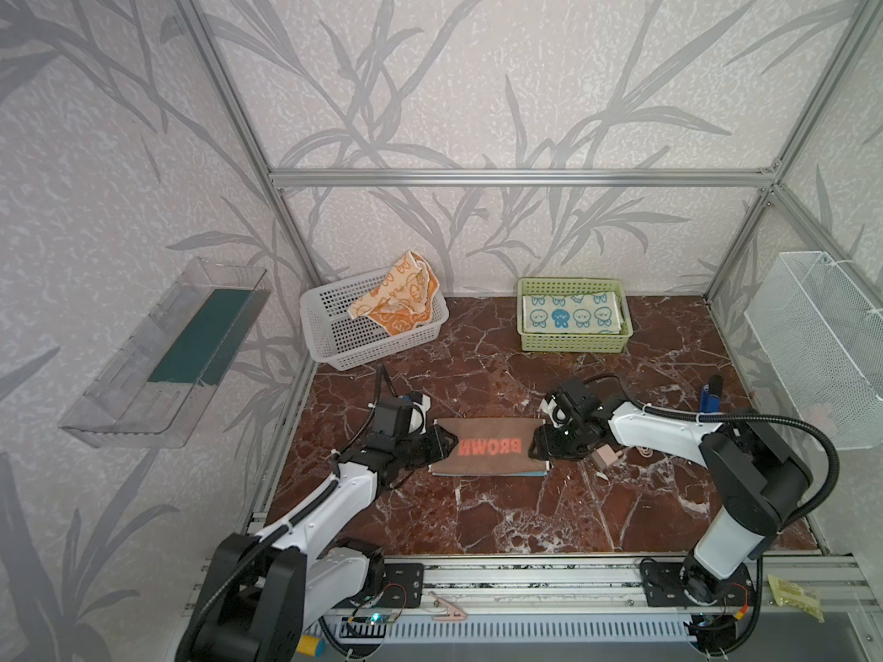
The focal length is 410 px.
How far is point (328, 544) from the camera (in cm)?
51.2
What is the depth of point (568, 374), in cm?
107.1
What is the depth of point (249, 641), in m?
0.40
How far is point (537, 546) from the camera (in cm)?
80.5
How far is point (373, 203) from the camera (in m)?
1.04
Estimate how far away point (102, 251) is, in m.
0.59
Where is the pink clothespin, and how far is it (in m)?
(457, 615), 0.720 m
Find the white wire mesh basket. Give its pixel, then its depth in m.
(835, 380), 0.807 m
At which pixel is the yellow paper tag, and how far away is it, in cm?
(786, 594), 73.5 cm
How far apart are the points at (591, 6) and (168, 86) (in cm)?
76.3
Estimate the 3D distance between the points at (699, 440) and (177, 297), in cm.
87.6
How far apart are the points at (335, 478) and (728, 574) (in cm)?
60.1
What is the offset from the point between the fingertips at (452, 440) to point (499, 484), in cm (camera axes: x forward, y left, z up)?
0.7, -10.1, -9.7
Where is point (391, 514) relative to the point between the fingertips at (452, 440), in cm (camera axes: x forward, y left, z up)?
-3.4, 12.3, -14.6
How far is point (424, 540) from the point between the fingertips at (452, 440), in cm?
20.0
